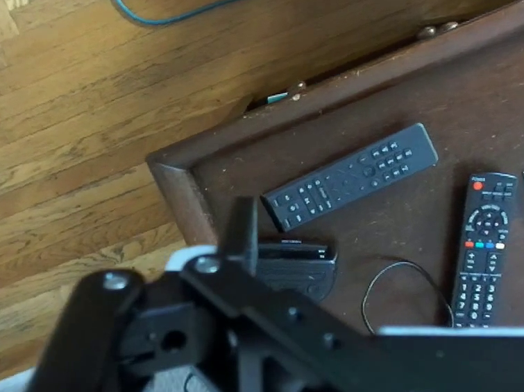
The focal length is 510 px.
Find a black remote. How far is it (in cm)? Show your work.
Location: (400, 154)
Edges: (271, 214), (430, 141)
Size in pixels = √((430 − 271)² + (214 − 141)²) = 175 px
Actual size ≈ 17.6 cm
Distance = focal length × actual size / size in pixels = 510 × 17.6 / 175 = 51.3 cm
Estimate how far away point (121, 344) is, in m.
0.09
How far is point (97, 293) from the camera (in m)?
0.10
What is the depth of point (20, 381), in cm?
135.2
